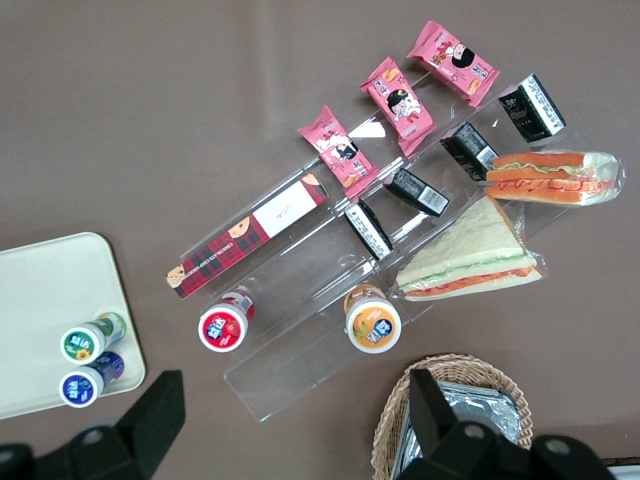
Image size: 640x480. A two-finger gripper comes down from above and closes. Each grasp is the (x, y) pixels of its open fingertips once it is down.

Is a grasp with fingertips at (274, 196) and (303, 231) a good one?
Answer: No

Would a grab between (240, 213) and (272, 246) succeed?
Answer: Yes

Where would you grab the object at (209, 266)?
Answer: [[236, 216], [263, 253]]

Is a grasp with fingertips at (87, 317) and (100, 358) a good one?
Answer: Yes

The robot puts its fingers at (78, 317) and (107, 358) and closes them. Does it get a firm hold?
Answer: Yes

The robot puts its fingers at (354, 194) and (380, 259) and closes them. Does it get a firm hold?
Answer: No

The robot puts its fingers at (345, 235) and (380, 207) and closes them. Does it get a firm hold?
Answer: Yes

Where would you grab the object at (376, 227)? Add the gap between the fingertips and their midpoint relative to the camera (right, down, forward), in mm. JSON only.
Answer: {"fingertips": [[349, 239], [384, 215]], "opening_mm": 54, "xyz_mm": [54, -16, 492]}

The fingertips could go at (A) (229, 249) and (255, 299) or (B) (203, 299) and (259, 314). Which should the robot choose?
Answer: B

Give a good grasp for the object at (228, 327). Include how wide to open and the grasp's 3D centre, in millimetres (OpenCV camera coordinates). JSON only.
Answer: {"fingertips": [[202, 302], [252, 338]], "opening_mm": 76, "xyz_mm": [-119, 99, 475]}

